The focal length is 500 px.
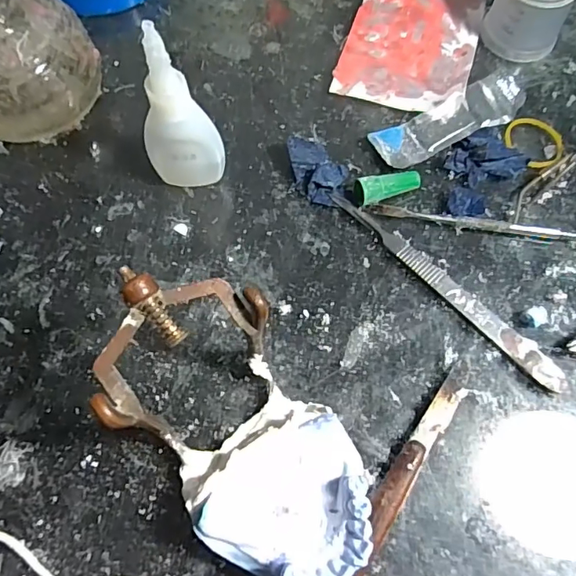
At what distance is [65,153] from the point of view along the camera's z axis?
0.879 feet

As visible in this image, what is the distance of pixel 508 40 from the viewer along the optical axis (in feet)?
0.926

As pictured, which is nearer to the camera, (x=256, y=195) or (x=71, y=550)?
(x=71, y=550)

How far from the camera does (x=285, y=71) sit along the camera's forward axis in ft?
0.956

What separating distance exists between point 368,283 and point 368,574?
0.119m

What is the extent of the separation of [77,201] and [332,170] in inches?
5.11

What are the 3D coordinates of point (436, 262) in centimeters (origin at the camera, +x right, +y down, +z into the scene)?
(7.2, -1.3, 24.1)

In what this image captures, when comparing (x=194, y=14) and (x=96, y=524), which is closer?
(x=96, y=524)

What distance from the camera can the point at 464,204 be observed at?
0.821ft

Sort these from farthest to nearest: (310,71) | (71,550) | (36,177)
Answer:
(310,71)
(36,177)
(71,550)

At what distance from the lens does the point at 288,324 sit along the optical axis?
0.230 meters

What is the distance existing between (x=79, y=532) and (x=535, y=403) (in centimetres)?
19.2

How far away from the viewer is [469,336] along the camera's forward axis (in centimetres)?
22.7

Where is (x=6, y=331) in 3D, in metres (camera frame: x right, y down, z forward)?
(-0.125, 0.019, 0.232)

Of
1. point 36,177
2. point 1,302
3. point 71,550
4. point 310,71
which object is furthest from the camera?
point 310,71

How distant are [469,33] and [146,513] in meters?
0.309

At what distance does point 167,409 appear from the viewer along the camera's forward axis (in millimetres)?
218

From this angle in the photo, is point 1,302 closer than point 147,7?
Yes

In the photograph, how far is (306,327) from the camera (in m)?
0.230

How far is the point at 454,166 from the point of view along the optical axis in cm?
25.9

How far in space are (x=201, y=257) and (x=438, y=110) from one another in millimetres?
152

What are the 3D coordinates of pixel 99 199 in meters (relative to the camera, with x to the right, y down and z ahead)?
(-0.095, -0.045, 0.257)

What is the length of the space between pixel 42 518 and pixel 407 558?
0.141 meters
